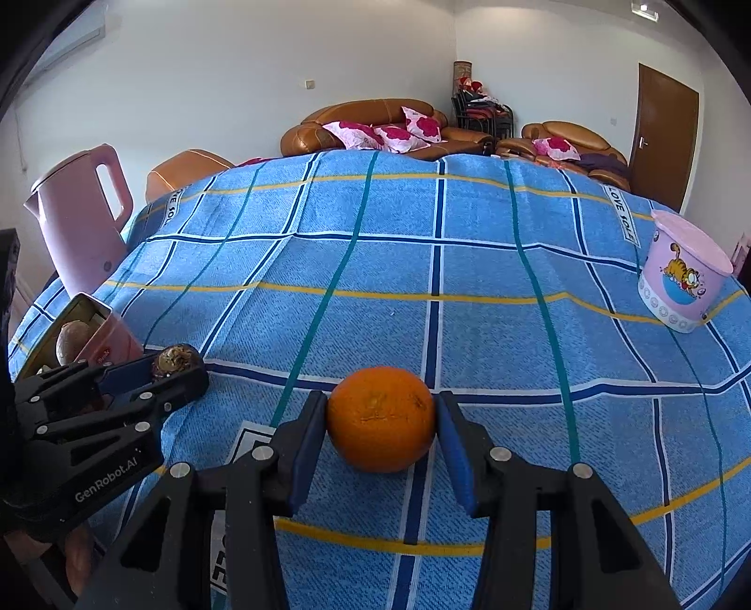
Q1. Width across the orange located at (381,409), please. (Unit: cm) No need to be exact.
A1. 4 cm

Q2. In this picture, how far from the camera is the orange located at (381,409) (cm)? No need to be exact.
A2. 10 cm

